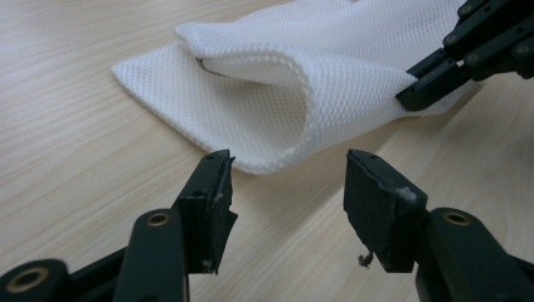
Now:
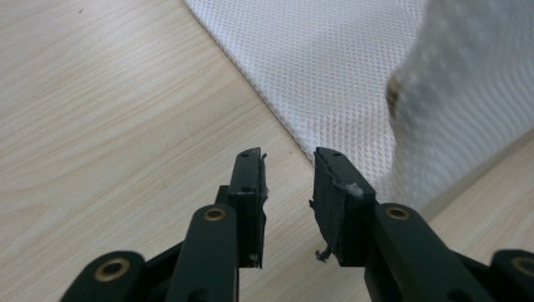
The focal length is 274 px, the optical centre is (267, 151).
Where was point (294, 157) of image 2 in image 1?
hidden
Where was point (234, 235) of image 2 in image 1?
on the gripper
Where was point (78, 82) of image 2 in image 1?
out of view
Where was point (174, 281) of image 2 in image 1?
on the gripper
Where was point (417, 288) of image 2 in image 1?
on the gripper
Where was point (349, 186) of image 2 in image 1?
on the gripper
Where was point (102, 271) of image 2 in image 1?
on the gripper
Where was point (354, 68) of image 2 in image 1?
hidden
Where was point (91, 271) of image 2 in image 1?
on the gripper
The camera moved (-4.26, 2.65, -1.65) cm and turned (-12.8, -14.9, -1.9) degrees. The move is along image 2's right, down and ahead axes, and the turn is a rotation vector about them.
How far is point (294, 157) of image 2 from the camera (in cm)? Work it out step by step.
In image 1: hidden, so can't triangulate
Estimated depth ≈ 16.5 cm
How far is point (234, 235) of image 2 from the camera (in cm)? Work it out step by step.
In image 1: it moves with the camera, so can't triangulate
Estimated depth ≈ 6.3 cm
